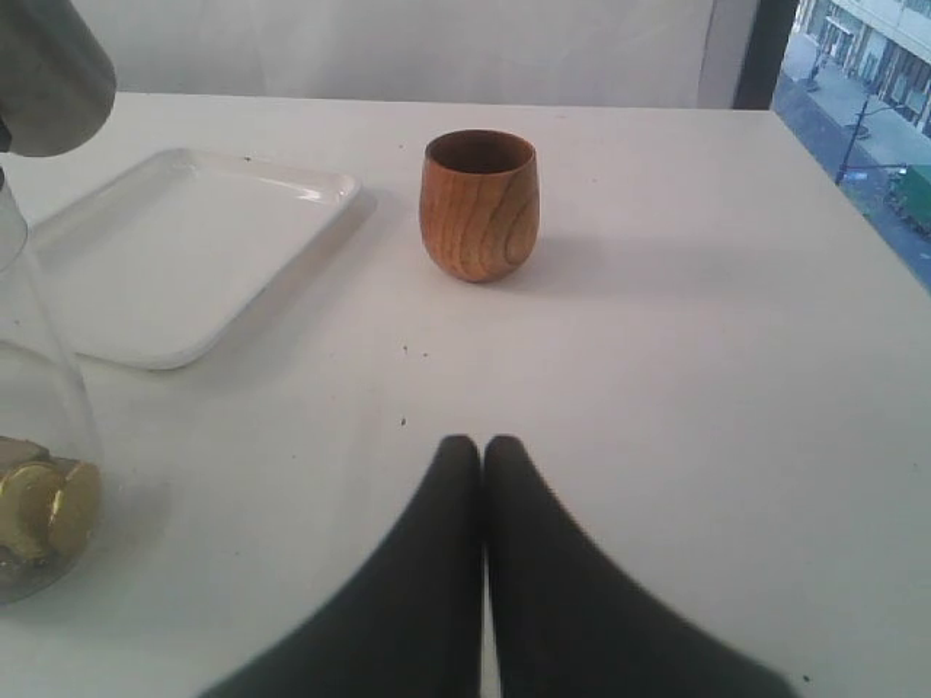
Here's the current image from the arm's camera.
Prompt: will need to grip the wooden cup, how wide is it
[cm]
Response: 7.3 centimeters

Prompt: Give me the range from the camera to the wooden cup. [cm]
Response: 41.6 centimeters

